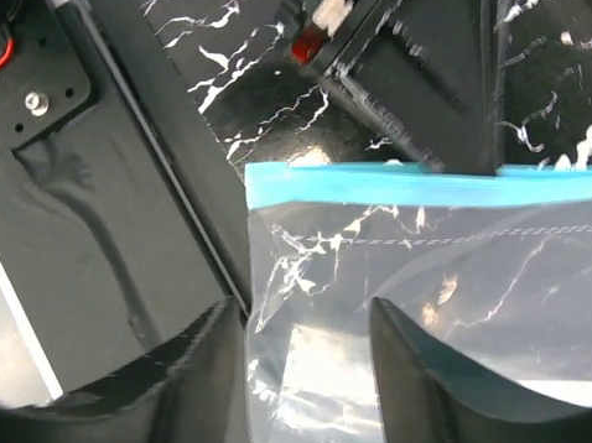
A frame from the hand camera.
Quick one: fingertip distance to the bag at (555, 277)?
0.171 m.
